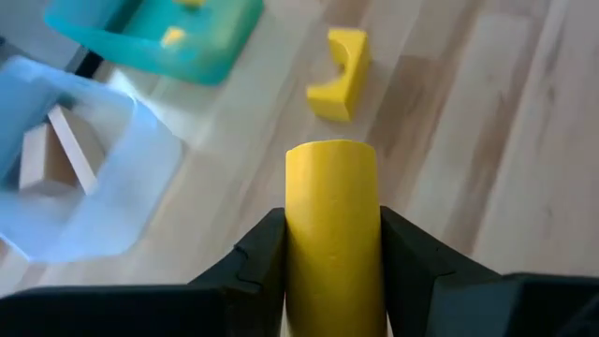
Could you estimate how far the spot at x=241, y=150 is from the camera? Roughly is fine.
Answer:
The depth of the spot at x=241, y=150 is 25 centimeters.
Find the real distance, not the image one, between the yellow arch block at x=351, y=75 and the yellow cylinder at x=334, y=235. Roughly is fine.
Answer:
The segment joining the yellow arch block at x=351, y=75 and the yellow cylinder at x=334, y=235 has a length of 16 centimeters.
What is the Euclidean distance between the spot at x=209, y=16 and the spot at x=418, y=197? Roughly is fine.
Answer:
The distance from the spot at x=209, y=16 to the spot at x=418, y=197 is 27 centimeters.
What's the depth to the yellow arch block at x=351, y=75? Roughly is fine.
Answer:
The range from the camera to the yellow arch block at x=351, y=75 is 21 centimeters.
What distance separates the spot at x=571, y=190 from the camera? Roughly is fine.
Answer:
In camera coordinates, the spot at x=571, y=190 has a depth of 17 centimeters.
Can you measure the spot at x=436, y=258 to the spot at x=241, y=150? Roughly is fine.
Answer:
The spot at x=436, y=258 and the spot at x=241, y=150 sit about 20 centimeters from each other.
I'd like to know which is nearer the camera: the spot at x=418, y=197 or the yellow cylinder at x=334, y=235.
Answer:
Weighing the spot at x=418, y=197 against the yellow cylinder at x=334, y=235 for camera distance, the nearer is the yellow cylinder at x=334, y=235.
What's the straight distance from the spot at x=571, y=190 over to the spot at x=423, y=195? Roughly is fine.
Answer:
The estimated distance from the spot at x=423, y=195 to the spot at x=571, y=190 is 8 centimeters.
